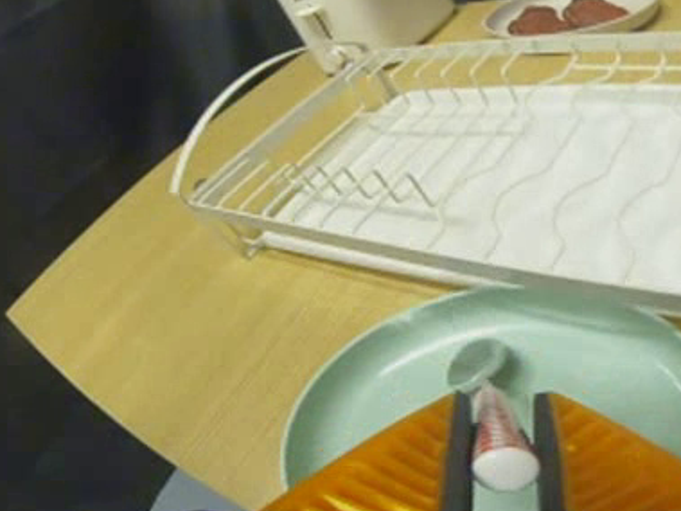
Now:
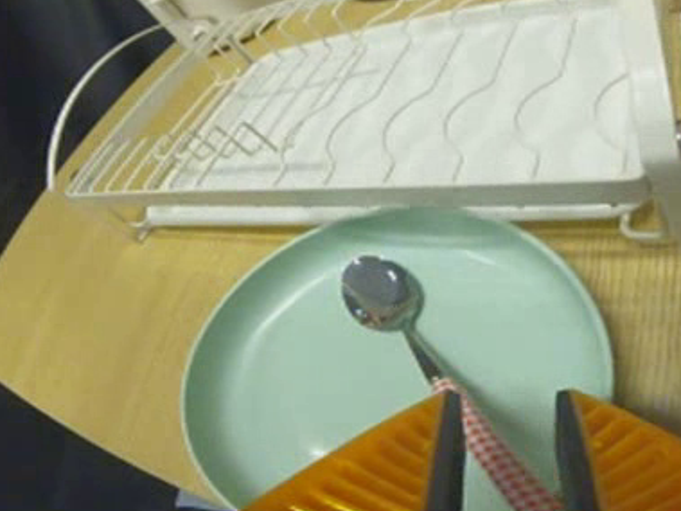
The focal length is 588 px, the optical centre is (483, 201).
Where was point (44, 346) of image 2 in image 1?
[113, 339]
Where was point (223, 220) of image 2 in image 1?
[351, 260]
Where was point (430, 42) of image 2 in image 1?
[592, 114]
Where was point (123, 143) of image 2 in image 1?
[257, 159]
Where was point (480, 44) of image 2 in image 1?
[634, 118]
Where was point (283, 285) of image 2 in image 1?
[410, 341]
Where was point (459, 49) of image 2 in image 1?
[625, 129]
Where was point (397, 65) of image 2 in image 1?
[561, 135]
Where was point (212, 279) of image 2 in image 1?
[325, 315]
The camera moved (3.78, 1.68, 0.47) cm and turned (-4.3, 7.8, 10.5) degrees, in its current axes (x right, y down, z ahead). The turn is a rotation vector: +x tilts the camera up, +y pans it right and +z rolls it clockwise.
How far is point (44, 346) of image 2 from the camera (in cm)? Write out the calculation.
In image 1: (113, 339)
Lens distortion: too large to triangulate
Depth by eye ≈ 37.2 cm
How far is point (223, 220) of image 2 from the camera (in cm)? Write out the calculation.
In image 1: (351, 260)
Lens distortion: too large to triangulate
Depth by eye ≈ 35.7 cm
